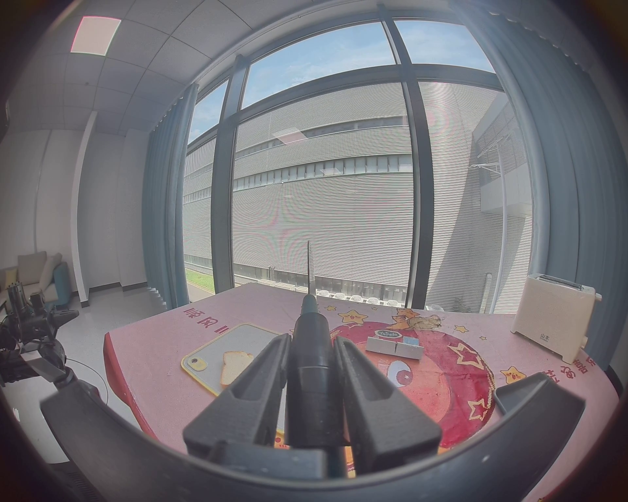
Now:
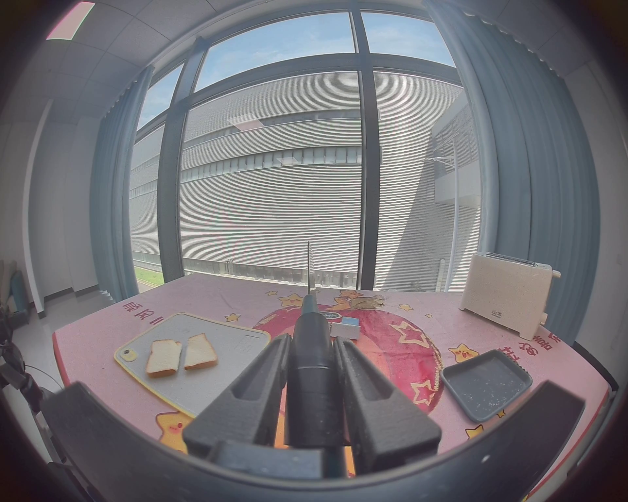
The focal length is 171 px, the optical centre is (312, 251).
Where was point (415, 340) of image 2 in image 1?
[471, 361]
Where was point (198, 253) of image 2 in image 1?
[245, 259]
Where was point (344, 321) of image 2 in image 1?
[405, 341]
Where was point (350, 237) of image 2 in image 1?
[394, 249]
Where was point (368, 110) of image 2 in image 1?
[412, 119]
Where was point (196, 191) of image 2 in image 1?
[241, 200]
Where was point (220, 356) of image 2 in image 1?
hidden
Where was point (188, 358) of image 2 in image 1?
hidden
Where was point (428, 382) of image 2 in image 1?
[482, 401]
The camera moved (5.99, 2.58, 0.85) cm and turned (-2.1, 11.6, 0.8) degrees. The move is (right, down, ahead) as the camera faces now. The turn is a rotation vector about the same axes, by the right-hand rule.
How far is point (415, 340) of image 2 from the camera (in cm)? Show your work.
Match in image 1: (471, 361)
Lens distortion: too large to triangulate
Depth by eye ≈ 28.4 cm
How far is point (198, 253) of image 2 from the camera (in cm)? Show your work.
Match in image 1: (245, 259)
Lens distortion: too large to triangulate
Depth by eye ≈ 118.9 cm
